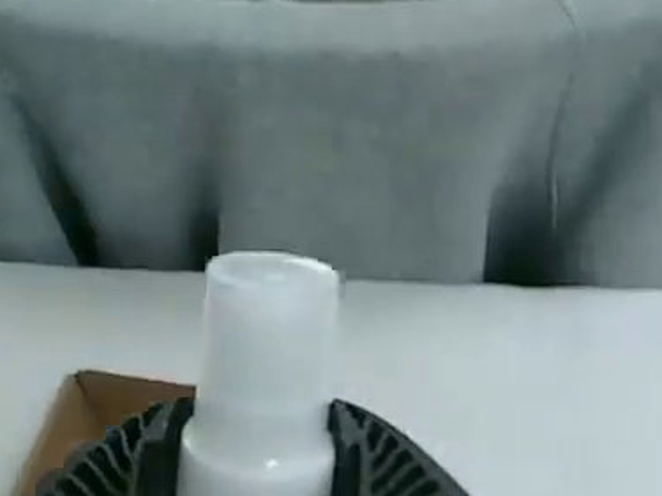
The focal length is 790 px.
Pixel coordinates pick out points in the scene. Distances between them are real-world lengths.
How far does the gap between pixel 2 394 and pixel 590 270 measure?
382 mm

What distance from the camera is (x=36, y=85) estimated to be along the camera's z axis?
47.3 centimetres

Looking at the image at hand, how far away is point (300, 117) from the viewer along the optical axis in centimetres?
46.3

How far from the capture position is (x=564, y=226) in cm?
52.4

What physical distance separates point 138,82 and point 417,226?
0.633 feet

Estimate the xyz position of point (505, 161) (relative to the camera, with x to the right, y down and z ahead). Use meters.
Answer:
(0.104, -0.051, 0.488)

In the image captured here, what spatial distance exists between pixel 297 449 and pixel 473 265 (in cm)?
42.4

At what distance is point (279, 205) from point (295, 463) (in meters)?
0.392

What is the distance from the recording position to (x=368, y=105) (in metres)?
0.457

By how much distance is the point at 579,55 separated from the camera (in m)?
0.436

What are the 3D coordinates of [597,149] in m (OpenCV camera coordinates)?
(0.152, -0.056, 0.474)

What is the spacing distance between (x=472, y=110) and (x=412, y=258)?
11.3 centimetres

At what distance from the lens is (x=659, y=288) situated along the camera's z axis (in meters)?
0.529

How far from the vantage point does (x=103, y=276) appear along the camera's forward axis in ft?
1.782

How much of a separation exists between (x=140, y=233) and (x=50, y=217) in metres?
0.064

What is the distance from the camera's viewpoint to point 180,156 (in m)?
0.493

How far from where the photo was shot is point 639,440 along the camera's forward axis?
1.454 feet

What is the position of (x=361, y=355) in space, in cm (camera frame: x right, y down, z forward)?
(1.8, 6.6, 48.5)
